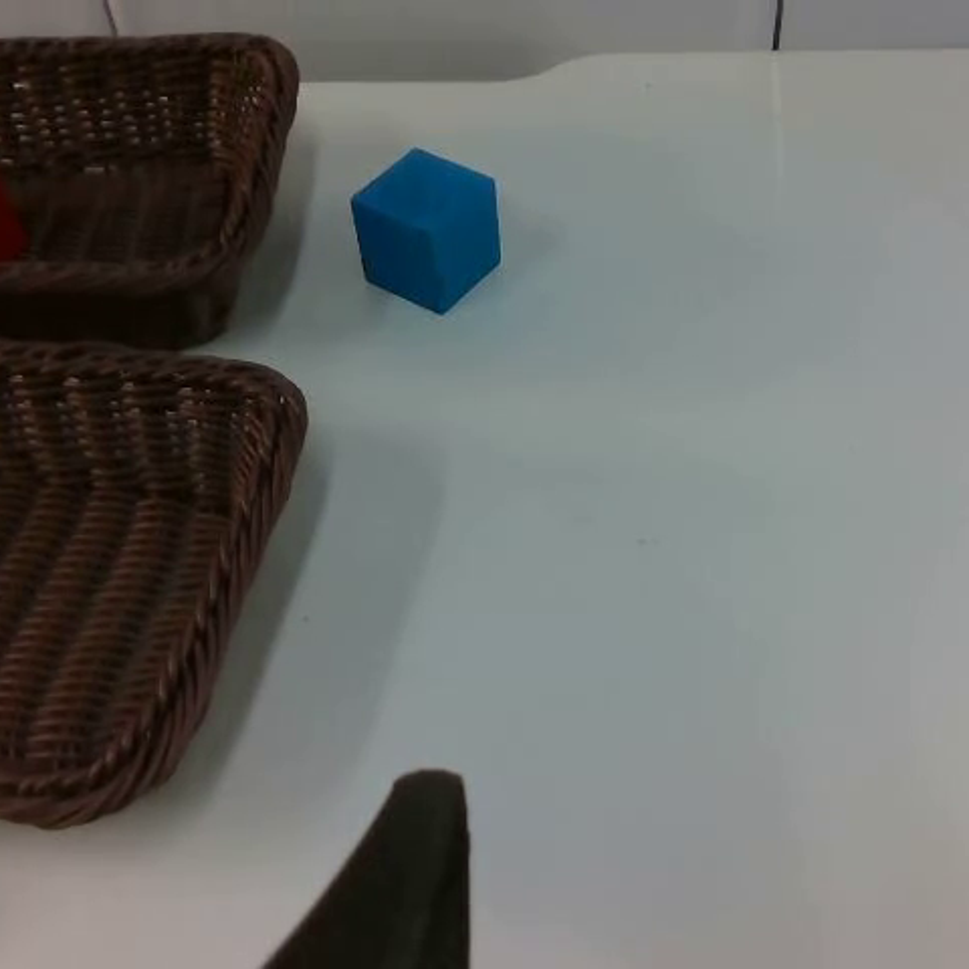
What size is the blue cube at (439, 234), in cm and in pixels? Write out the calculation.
True size ≈ 7.8 cm
Opposite edges: (352, 198), (499, 260)
Size in the image = √((499 - 352)² + (260 - 198)²) = 160 px
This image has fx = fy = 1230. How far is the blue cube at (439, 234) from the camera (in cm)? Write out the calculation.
Distance = focal length · true size / size in the image = 1230 · 7.8 / 160 = 60.0 cm
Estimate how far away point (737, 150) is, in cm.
65.9
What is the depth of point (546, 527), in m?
0.498
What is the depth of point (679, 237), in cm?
61.5
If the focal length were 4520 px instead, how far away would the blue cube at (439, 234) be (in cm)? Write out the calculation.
Distance = focal length · true size / size in the image = 4520 · 7.8 / 160 = 220.3 cm
